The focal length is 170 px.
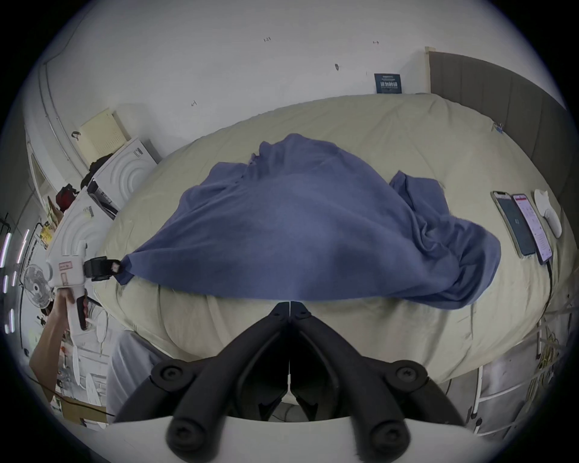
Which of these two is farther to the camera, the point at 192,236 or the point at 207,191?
the point at 207,191

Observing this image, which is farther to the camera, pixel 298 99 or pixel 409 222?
pixel 298 99

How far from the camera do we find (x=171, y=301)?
0.24 m

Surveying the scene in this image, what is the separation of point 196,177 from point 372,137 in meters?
0.54

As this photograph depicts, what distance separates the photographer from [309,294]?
7.27 inches

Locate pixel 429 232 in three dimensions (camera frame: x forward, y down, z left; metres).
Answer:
(0.174, 0.001, -0.183)

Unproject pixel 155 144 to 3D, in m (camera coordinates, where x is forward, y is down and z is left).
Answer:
(1.156, -0.828, 1.272)

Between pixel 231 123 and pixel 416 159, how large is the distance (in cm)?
119.7

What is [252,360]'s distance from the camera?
56 mm

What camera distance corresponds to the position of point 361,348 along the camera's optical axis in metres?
0.14

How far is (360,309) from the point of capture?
0.17 meters

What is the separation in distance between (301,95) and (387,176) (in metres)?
0.96

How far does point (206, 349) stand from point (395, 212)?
0.32 m

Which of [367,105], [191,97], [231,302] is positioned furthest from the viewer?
[191,97]

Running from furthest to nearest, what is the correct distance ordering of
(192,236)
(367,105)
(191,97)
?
(191,97)
(367,105)
(192,236)

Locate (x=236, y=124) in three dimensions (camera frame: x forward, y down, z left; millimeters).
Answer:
(865, -643, 317)

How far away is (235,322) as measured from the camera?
19.8 cm

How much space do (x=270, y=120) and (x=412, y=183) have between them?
67.9 cm

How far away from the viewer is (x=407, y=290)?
14.7 centimetres

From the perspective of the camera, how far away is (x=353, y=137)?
1.208 ft

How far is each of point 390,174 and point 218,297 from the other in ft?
1.15

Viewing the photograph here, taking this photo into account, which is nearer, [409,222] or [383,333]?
[383,333]

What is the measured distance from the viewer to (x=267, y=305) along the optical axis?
200 mm
